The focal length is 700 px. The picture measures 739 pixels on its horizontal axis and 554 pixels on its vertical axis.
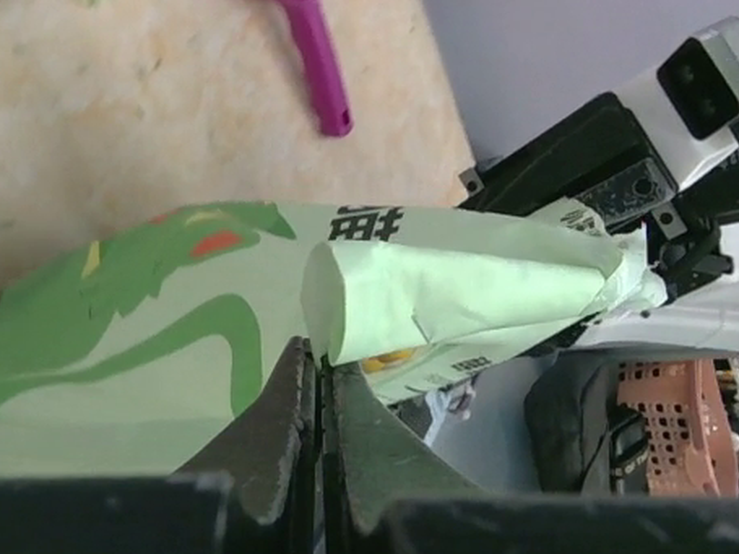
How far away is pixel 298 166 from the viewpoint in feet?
1.776

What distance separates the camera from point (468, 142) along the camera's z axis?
0.932 meters

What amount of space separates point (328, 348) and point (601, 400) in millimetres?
837

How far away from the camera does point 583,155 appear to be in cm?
35.0

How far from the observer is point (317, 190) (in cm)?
56.1

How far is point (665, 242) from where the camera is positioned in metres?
0.417

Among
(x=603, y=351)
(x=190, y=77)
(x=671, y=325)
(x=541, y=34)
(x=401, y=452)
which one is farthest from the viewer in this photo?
(x=603, y=351)

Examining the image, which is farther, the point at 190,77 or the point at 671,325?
the point at 671,325

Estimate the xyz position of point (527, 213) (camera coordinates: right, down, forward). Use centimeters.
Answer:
(7.7, -3.2, 35.4)

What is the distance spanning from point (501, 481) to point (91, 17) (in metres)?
0.627

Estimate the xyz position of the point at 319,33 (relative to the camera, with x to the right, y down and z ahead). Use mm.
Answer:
(-38, -182, 518)

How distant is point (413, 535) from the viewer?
0.121ft

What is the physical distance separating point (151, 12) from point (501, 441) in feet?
1.924

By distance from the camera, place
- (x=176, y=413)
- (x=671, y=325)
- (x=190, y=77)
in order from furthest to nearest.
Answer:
(x=671, y=325), (x=190, y=77), (x=176, y=413)

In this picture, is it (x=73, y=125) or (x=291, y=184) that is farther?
(x=291, y=184)

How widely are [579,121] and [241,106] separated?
242 mm

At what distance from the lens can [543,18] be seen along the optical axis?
82.0 cm

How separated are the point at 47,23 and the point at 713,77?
33.2cm

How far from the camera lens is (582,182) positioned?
13.89 inches

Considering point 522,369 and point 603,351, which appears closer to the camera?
point 522,369

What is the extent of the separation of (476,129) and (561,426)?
1.261 ft

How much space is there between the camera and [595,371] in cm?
89.5

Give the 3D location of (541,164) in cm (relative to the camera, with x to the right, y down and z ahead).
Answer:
(8.4, -5.5, 35.3)
